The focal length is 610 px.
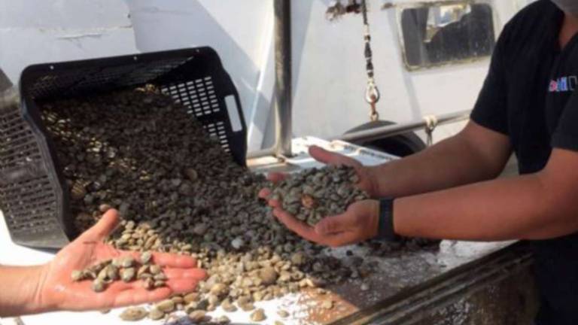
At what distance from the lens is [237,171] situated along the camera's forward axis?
7.23 feet

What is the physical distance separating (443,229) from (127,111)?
1347 millimetres

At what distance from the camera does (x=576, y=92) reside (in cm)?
118

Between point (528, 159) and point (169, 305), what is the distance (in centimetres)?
91

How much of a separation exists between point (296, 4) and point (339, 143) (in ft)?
2.90

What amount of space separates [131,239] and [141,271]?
1.13 feet

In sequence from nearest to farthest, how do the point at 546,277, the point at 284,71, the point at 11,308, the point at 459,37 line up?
the point at 11,308 < the point at 546,277 < the point at 284,71 < the point at 459,37

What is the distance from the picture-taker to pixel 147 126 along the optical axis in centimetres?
220

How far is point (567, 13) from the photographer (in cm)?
128

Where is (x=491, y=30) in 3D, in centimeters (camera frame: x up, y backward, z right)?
(89, -411, 136)

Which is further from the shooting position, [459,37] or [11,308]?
[459,37]

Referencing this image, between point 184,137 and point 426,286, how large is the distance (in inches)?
43.8

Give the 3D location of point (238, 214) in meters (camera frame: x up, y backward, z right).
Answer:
(-0.16, -1.86, -0.15)

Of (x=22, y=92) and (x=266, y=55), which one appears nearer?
(x=22, y=92)

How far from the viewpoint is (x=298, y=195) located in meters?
1.61

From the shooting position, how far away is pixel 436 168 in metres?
1.71

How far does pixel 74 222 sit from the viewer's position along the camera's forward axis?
1.74m

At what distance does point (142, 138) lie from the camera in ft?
7.09

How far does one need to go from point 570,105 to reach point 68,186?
4.38 ft

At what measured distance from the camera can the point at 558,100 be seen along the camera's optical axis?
1302 mm

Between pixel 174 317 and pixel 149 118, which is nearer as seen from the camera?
pixel 174 317

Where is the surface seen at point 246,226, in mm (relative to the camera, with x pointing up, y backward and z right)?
(-185, -1769, -123)

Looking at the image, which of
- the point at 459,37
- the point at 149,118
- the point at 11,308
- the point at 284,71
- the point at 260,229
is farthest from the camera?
the point at 459,37
